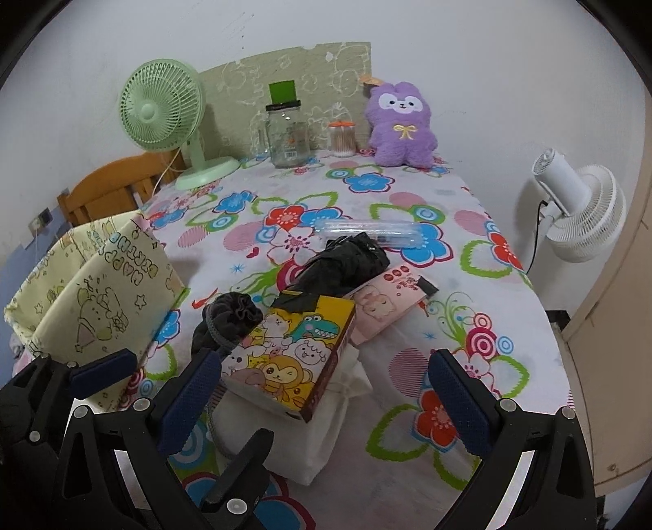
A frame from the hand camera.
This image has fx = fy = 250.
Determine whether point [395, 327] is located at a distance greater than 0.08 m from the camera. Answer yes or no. Yes
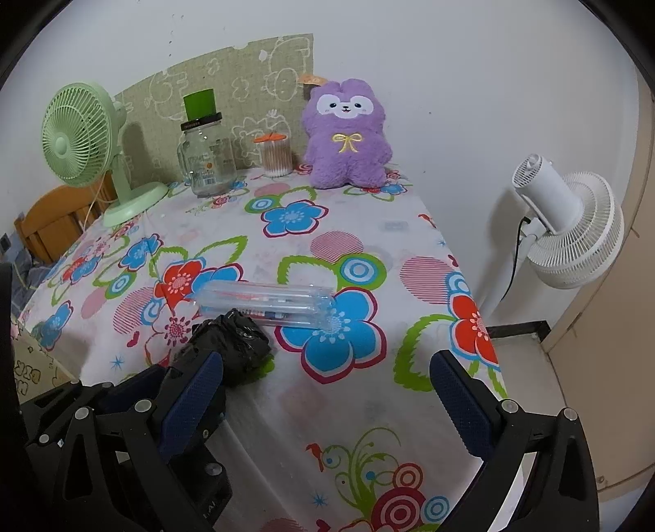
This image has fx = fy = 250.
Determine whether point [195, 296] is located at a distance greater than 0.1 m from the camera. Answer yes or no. Yes
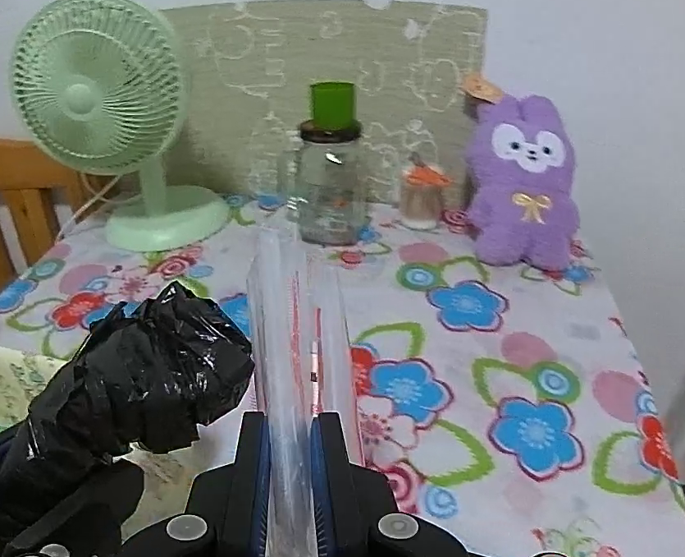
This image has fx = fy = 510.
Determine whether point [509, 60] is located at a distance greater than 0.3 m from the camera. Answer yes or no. Yes
